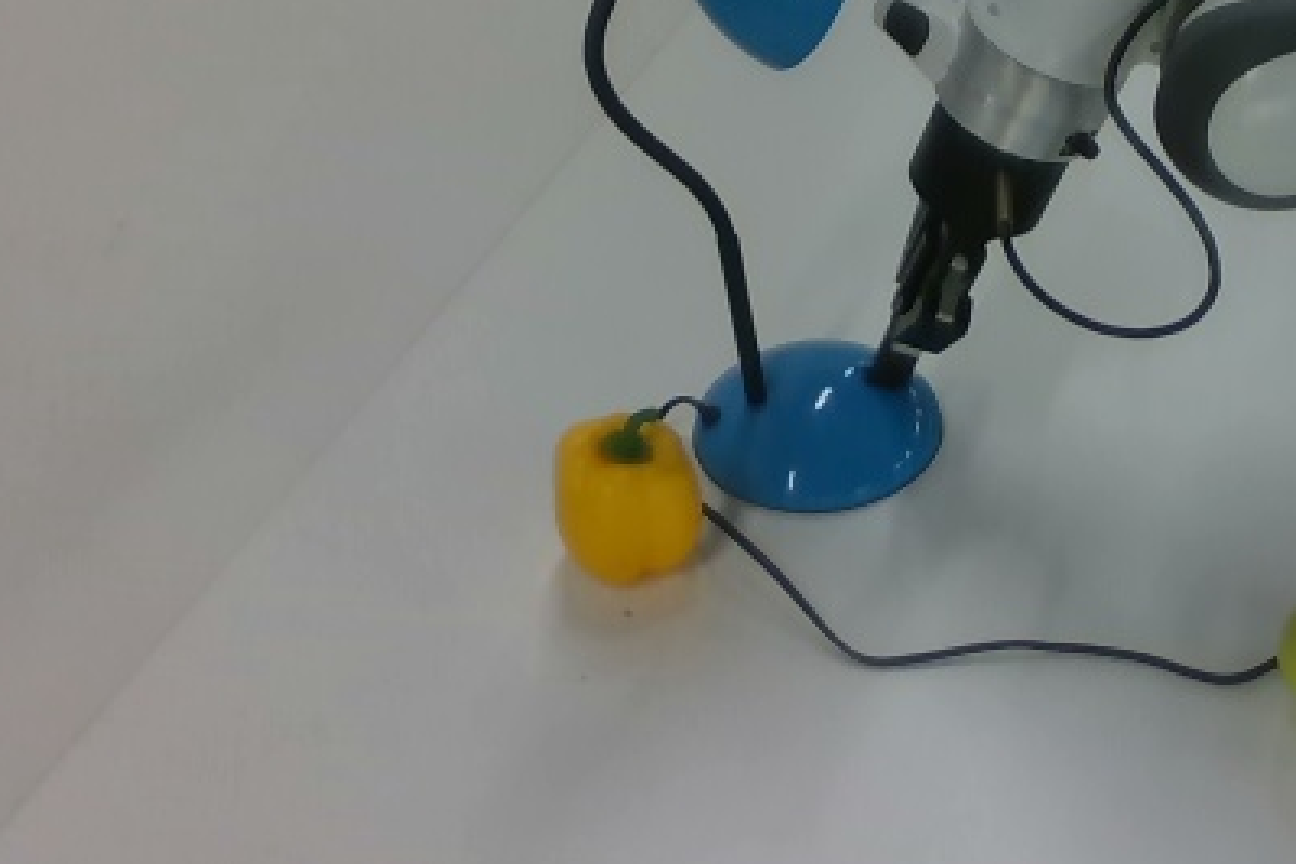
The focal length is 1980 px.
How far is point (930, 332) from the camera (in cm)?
101.1
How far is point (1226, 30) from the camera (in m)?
0.854
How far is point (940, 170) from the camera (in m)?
0.988
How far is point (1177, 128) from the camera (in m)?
0.872
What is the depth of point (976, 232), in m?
0.995
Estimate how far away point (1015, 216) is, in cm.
99.4
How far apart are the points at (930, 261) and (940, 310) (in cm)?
3.0
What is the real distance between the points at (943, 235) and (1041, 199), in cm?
5.4
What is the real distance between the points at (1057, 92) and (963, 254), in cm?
10.8
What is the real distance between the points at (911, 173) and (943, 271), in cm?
5.3
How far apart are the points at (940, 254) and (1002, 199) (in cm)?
4.5
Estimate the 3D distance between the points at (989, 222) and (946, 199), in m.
0.024
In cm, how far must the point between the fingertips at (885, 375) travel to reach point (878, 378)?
1.6
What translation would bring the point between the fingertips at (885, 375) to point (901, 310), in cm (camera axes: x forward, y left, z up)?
-4.7, -0.9, 3.7
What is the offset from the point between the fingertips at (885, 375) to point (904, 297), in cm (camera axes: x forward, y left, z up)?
-5.3, -1.1, 4.3
